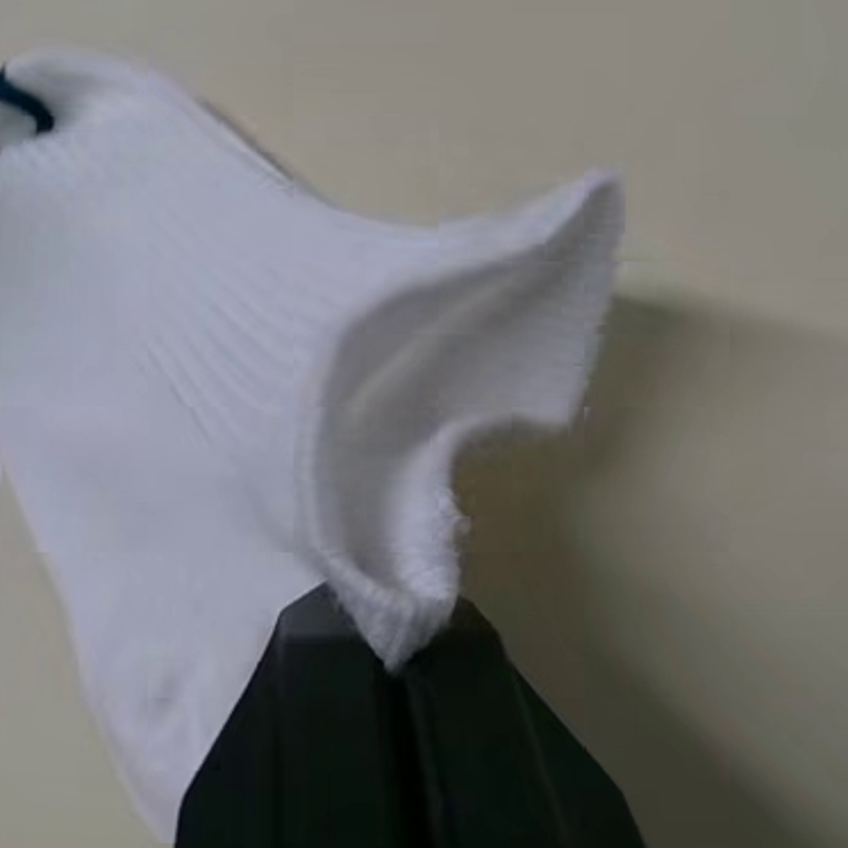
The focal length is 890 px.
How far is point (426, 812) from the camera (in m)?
0.064
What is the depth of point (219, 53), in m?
0.191
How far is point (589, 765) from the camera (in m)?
0.067
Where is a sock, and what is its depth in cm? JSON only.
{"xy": [226, 380], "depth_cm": 14.1}
